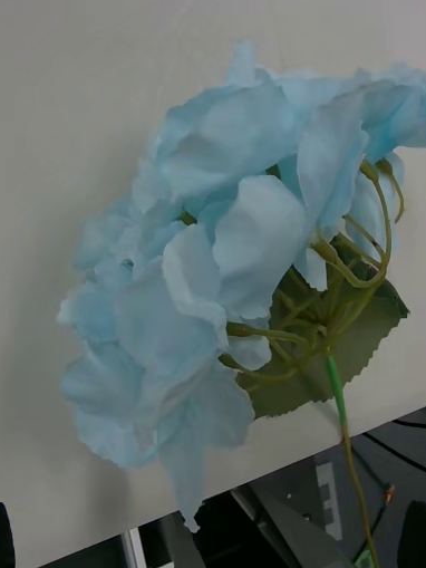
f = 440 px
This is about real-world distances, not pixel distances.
point-to-point distance the point at (37, 392)–the point at (118, 93)	12 centimeters
the point at (118, 93) camera range	17 centimeters
farther target (the point at (37, 392), the point at (105, 315))	the point at (37, 392)
